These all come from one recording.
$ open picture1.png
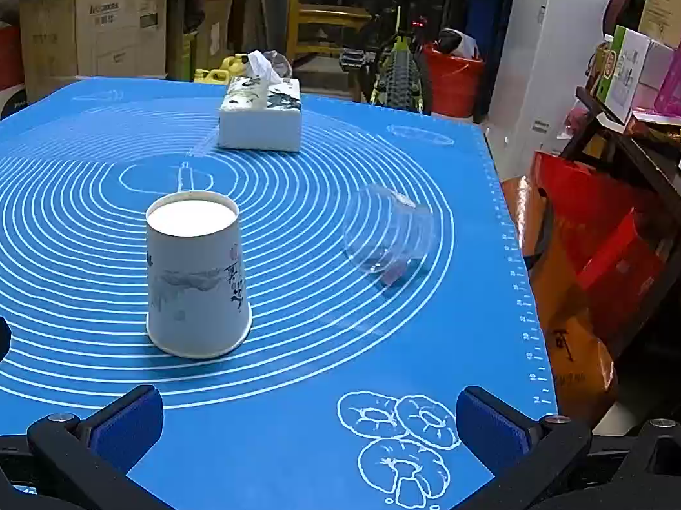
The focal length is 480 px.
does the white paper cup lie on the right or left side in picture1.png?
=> left
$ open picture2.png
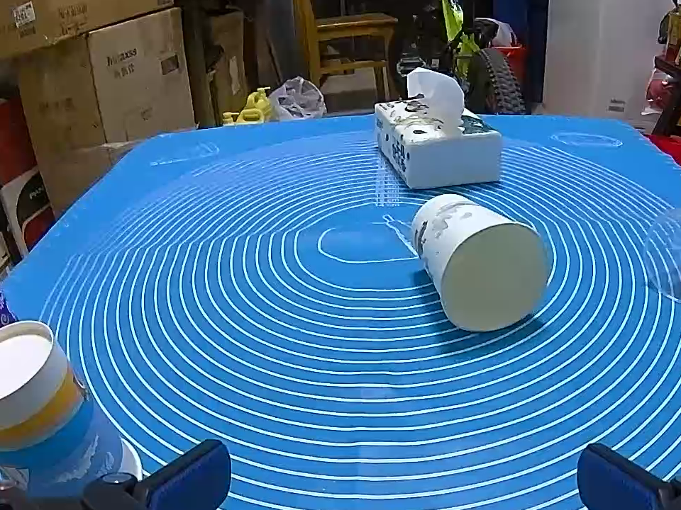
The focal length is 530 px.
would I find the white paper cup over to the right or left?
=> right
